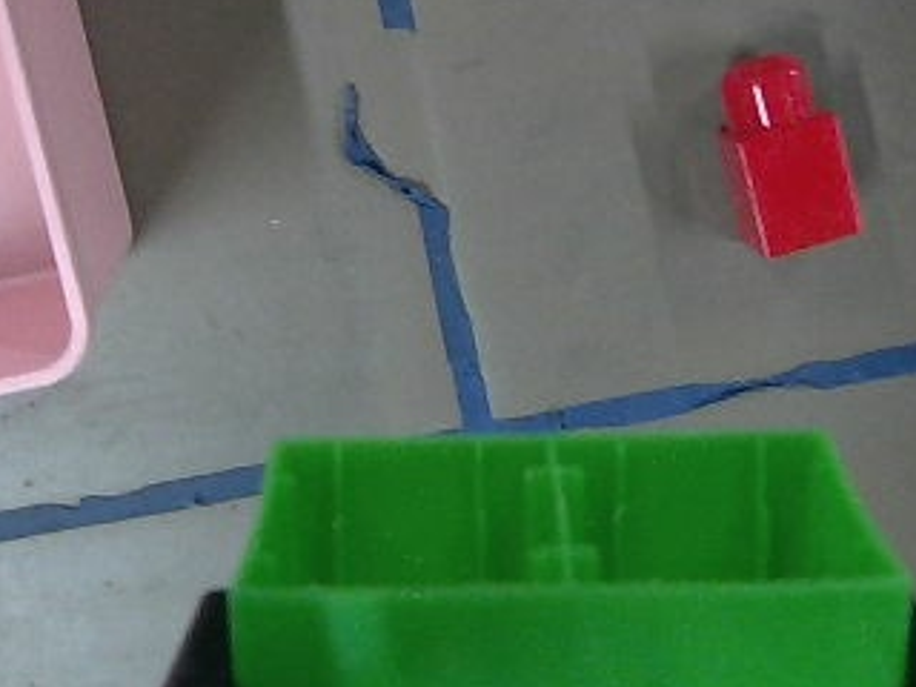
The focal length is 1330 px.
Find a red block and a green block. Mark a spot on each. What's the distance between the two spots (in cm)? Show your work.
Red block: at (780, 144), depth: about 39.3 cm
Green block: at (545, 645), depth: about 12.1 cm
Difference across the image: about 10.1 cm
Depth difference = 39.3 - 12.1 = 27.2 cm
Distance = sqrt(difference across the image^2 + depth difference^2) = sqrt(10.1^2 + 27.2^2) = 29.0 cm
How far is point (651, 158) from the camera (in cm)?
42.4
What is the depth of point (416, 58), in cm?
41.7
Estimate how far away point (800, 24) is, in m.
0.42
